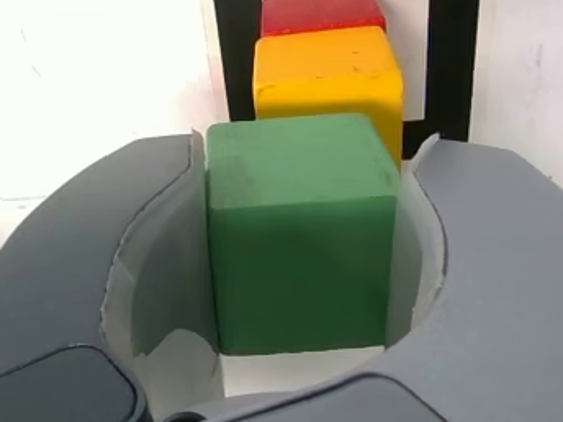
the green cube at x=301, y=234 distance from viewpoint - 12cm
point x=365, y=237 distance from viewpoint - 12cm
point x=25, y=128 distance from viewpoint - 27cm
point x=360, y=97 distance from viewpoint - 18cm
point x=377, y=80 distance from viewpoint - 18cm
